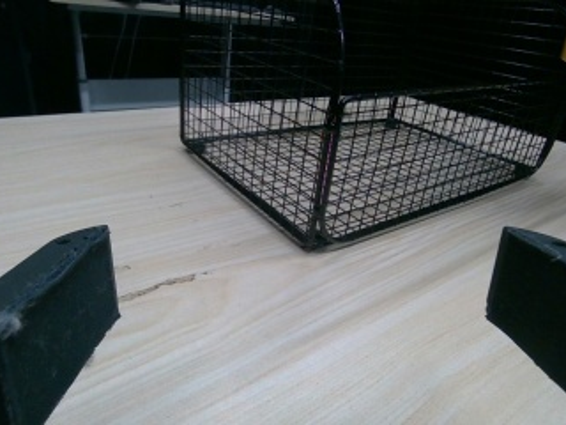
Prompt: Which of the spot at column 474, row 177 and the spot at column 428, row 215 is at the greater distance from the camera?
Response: The spot at column 474, row 177

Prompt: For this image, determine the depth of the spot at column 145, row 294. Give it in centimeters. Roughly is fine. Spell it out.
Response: Nineteen centimetres

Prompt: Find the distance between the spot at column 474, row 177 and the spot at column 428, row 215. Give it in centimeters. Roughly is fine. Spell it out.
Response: Twelve centimetres

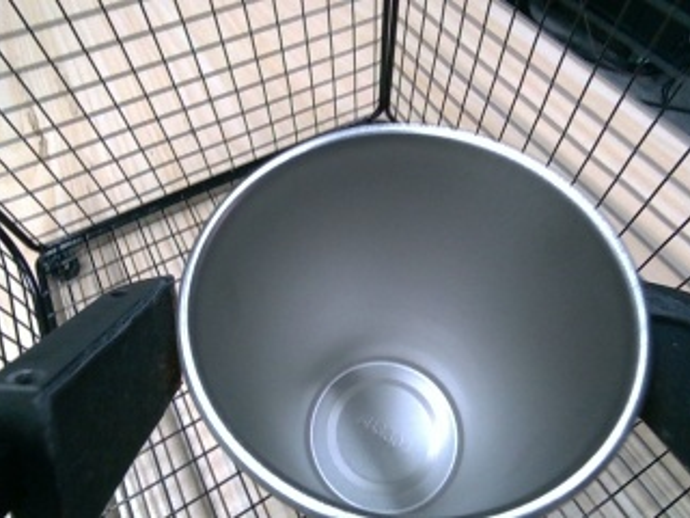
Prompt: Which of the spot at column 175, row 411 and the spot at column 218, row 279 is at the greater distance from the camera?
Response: The spot at column 175, row 411

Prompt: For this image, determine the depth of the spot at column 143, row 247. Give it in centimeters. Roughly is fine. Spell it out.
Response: Twenty-three centimetres

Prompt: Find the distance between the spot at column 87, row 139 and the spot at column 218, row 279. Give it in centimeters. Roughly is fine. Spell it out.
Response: Twenty-four centimetres

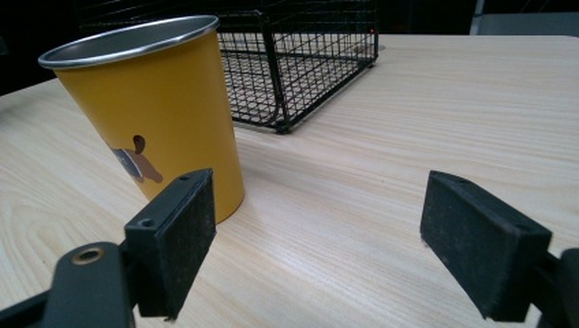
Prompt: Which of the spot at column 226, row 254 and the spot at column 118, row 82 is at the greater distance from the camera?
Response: The spot at column 226, row 254

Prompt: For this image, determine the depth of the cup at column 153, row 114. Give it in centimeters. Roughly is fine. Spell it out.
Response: Fourteen centimetres

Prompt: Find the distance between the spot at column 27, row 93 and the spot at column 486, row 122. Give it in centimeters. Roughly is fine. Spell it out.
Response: Seventy centimetres

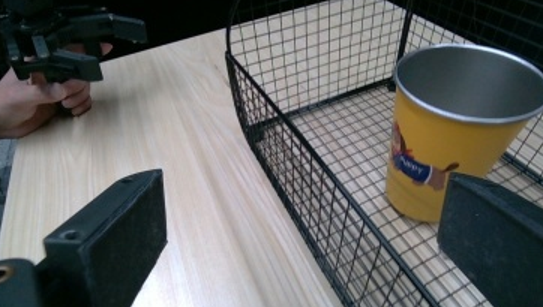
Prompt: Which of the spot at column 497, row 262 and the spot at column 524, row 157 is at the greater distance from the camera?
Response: The spot at column 524, row 157

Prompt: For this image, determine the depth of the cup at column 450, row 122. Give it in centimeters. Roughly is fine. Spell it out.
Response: Eighteen centimetres

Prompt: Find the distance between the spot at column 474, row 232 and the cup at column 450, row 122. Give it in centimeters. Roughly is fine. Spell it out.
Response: Eleven centimetres

